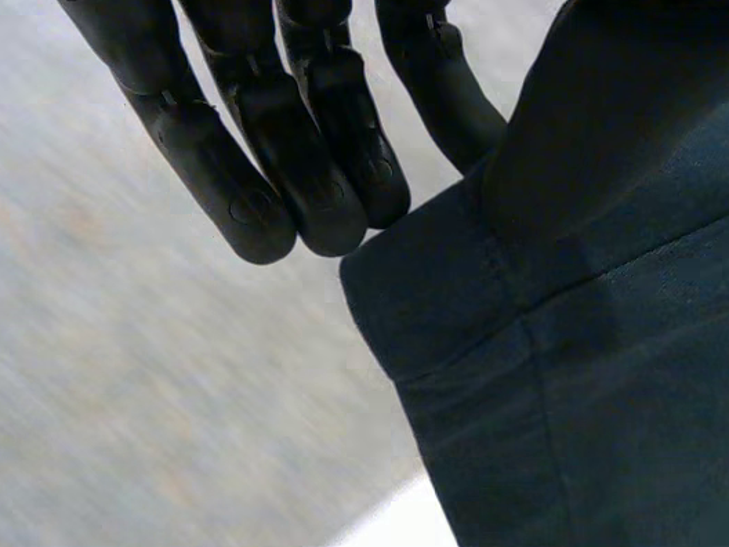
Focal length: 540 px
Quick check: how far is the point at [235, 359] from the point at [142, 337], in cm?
9.0 cm
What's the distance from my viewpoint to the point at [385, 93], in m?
0.606 m
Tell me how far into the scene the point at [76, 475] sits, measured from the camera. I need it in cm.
51.7 cm
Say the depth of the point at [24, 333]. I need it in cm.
51.9 cm
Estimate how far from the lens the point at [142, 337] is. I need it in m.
0.536 m
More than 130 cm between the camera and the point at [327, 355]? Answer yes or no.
no
